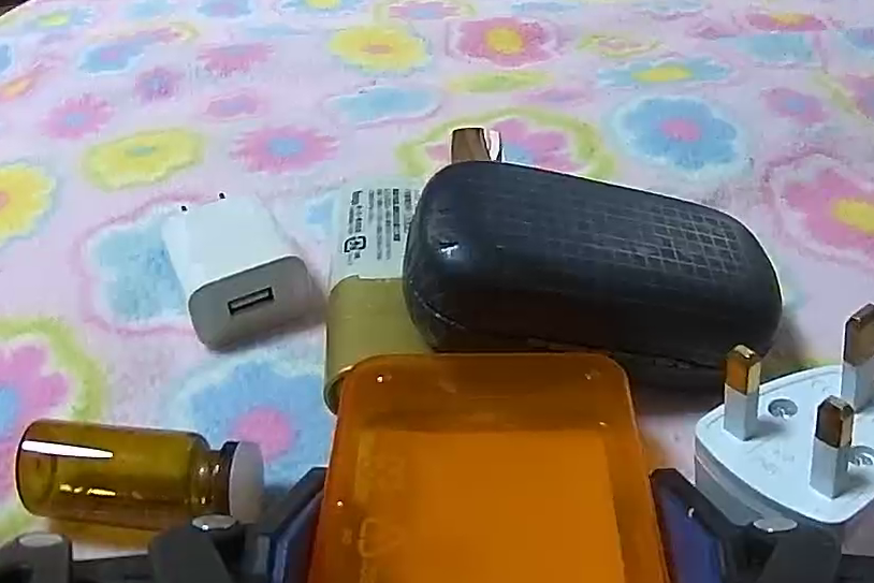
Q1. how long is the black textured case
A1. about 8.4cm

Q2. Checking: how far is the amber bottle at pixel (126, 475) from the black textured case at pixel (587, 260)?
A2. about 10.3cm

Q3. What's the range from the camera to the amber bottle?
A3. about 14.4cm

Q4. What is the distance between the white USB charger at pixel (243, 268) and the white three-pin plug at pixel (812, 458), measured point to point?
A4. about 14.1cm

